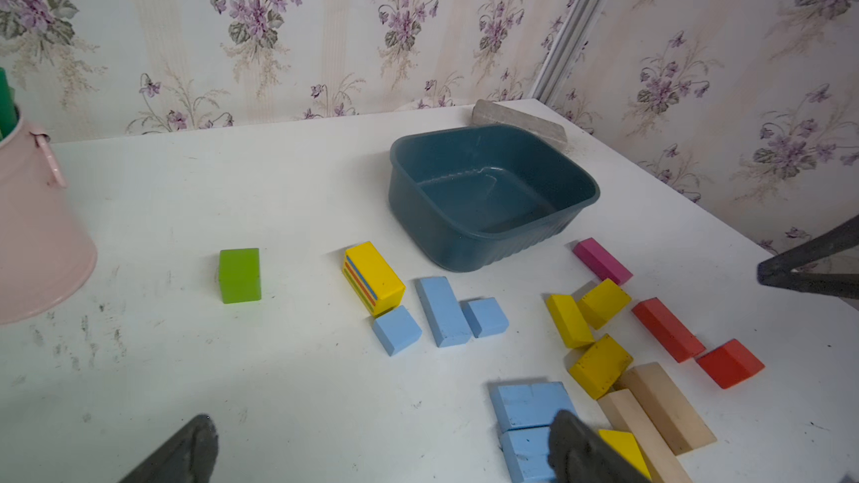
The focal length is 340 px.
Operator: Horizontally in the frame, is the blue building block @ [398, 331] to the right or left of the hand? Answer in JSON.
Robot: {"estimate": "right"}
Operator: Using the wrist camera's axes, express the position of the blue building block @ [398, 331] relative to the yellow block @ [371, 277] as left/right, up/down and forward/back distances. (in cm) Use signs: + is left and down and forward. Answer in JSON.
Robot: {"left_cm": -2.2, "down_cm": 4.0, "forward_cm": -1.5}
